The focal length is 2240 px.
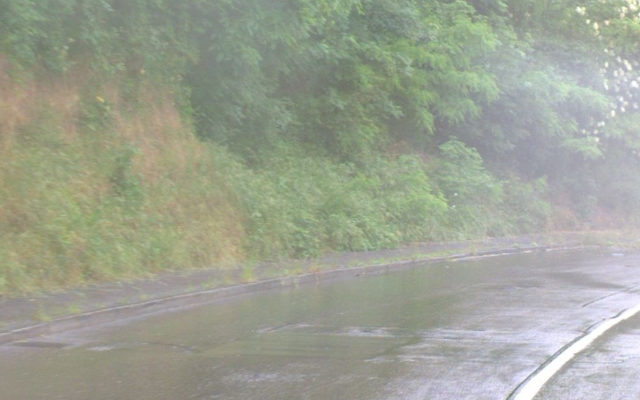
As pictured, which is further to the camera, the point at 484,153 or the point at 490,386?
the point at 484,153

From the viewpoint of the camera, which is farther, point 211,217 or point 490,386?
point 211,217

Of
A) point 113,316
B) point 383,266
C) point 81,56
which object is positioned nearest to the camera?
point 113,316

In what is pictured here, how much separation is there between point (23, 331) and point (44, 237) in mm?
5166

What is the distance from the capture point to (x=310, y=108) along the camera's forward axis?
4127 centimetres

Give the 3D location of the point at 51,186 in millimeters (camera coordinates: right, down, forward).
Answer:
(-3129, -160, 26203)

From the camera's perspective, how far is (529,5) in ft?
169

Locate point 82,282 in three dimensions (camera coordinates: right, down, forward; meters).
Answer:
(-2.83, 0.98, 26.78)

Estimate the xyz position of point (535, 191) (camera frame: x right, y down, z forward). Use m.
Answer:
(4.64, -0.19, 48.16)

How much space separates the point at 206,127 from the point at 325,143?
715 cm

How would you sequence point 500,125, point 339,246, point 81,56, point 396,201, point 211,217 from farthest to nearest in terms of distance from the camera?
point 500,125
point 396,201
point 339,246
point 211,217
point 81,56

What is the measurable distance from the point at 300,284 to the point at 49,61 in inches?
208

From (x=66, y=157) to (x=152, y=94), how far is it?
5.48 meters

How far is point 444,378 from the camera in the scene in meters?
17.6

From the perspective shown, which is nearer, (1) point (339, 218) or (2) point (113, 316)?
(2) point (113, 316)

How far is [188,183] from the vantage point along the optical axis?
31983 mm

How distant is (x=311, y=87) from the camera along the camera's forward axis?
136ft

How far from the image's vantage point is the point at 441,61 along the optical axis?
4630 cm

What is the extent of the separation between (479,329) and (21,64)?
803 centimetres

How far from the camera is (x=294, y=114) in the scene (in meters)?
37.9

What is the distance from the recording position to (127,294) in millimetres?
25384

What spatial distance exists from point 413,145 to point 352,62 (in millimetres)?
4812

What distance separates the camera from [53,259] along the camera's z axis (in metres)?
25.8
